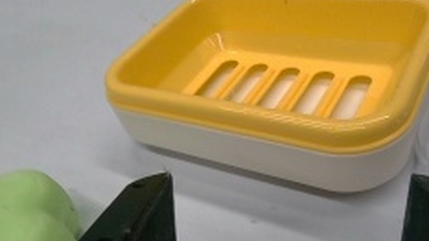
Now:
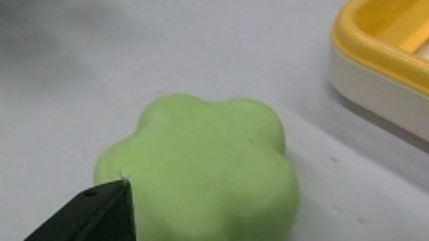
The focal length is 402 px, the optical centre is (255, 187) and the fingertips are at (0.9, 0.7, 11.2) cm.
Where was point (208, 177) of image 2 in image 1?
out of view
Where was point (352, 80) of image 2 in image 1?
[139, 127]
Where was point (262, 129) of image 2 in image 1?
[21, 194]
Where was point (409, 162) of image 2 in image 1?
[204, 184]
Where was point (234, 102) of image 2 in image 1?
[5, 176]
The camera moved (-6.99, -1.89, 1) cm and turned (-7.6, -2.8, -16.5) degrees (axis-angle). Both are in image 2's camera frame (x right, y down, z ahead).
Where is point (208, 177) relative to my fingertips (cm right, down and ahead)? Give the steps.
Same point in image 1: out of view, so can't triangulate
Depth by eye ≈ 11.5 cm
Right of the camera = (x − centre x) × depth ÷ focal length = (208 − 255) × 11.5 ÷ 402 = -1.3 cm
Down from the camera = (y − centre y) × depth ÷ focal length = (177 − 187) × 11.5 ÷ 402 = -0.3 cm
Offset = (right, down, depth) − fingertips = (-1.3, -0.3, 11.5) − (0.9, 0.7, 11.2) = (-2.2, -1.0, 0.3) cm
Is that point where the fingertips would close? maybe
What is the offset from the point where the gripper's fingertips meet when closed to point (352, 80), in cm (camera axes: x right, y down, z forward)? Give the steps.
Same point in image 1: (139, 127)
Lens distortion: small
With the camera's turn undone = (139, 127) rotated by (7.6, 2.8, 16.5) degrees = (186, 44)
Parallax in x = 186 − 352 = -166 px
Pixels from centre = 186 − 255 = -69 px
Depth = (focal length × move right − pixels from centre × move ahead) ÷ parallax = (402 × (-6.99) − (-69) × 1) ÷ (-166) = (-2809.98 − (-69)) ÷ (-166) = -2740.98 ÷ (-166) = 16.5 cm
Right of the camera = (x − centre x) × depth ÷ focal length = (352 − 255) × 16.5 ÷ 402 = 4.0 cm
Down from the camera = (y − centre y) × depth ÷ focal length = (80 − 187) × 16.5 ÷ 402 = -4.4 cm
Offset = (right, down, depth) − fingertips = (4.0, -4.4, 16.5) − (0.9, 0.7, 11.2) = (3.1, -5.1, 5.3) cm
Is that point where the fingertips would close? no
